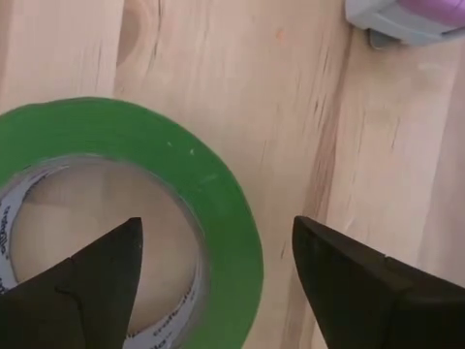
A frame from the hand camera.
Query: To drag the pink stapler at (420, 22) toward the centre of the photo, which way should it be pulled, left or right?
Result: Left
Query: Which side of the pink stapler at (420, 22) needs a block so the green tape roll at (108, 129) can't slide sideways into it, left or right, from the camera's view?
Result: Left
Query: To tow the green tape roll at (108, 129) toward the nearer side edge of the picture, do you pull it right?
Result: No
